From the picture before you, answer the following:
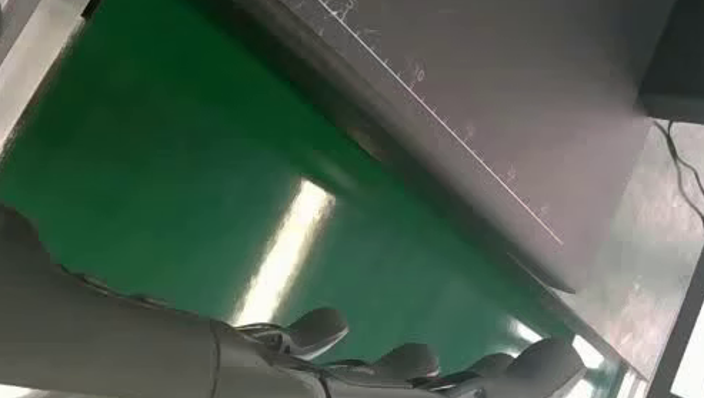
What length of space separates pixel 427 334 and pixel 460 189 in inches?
7.00

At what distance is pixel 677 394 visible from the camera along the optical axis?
282.6cm

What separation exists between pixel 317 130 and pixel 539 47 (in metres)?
0.136

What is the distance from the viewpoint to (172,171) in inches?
12.32

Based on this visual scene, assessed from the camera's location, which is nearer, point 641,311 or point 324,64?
point 324,64

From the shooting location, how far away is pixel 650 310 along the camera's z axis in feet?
2.144

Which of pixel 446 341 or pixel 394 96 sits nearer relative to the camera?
pixel 394 96

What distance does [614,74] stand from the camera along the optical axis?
1.331 ft

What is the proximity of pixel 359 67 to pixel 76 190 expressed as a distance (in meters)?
0.138

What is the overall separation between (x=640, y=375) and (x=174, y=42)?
25.95 inches

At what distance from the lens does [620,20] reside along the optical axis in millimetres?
396

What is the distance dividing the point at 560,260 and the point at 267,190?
20.8 cm

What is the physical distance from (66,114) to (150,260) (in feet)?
0.266

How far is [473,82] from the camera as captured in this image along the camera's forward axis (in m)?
0.309

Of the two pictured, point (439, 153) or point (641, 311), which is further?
point (641, 311)

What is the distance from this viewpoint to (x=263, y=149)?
34.3cm

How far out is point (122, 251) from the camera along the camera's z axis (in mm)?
306

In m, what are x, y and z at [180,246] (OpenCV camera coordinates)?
(-0.086, 0.024, 0.325)

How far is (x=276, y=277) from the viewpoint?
1.209 feet

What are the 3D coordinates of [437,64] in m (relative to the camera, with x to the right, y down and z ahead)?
(0.041, -0.064, 0.290)

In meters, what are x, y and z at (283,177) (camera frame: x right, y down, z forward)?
(-0.038, -0.012, 0.356)
